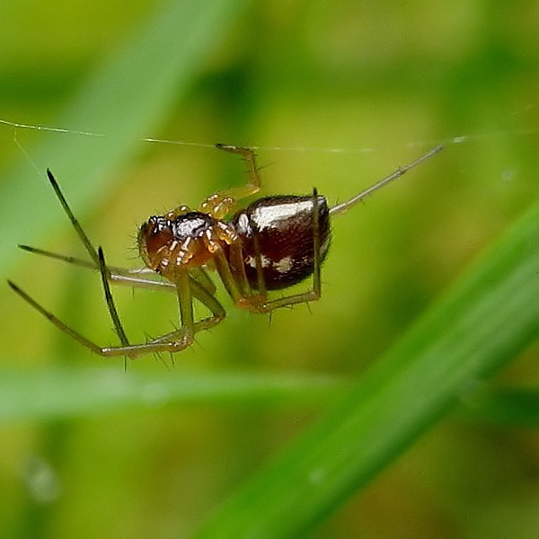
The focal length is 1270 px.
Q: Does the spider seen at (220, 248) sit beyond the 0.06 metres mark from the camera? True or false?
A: False
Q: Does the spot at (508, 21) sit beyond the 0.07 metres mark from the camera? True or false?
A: False
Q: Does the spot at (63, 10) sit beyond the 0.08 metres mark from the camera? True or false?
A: False
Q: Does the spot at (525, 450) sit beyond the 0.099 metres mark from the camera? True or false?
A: False
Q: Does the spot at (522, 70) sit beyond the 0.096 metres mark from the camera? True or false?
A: False
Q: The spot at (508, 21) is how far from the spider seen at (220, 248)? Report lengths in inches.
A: 0.5 inches
